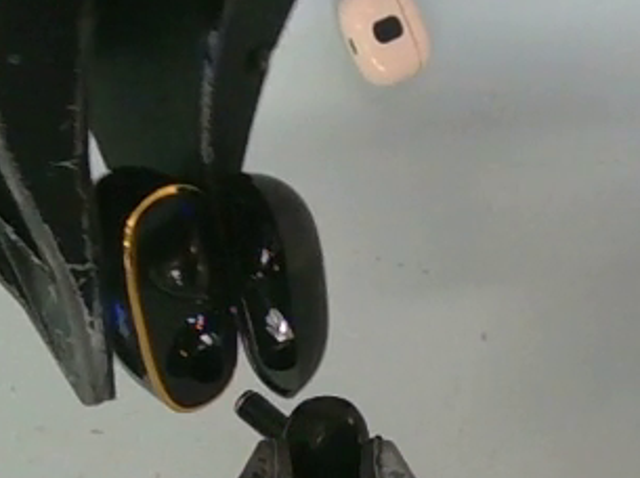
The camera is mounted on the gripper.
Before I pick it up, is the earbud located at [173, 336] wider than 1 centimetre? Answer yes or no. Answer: Yes
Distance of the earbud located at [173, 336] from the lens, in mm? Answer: 187
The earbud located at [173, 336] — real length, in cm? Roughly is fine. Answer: 5
